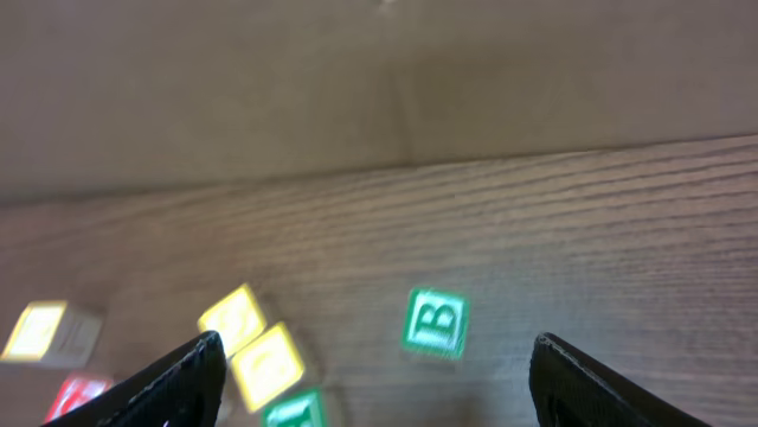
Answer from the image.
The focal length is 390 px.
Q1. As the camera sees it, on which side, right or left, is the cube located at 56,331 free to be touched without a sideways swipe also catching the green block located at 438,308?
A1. left

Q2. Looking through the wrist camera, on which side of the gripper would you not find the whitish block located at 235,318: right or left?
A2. right

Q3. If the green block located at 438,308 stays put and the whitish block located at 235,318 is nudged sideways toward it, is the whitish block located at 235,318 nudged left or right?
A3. right

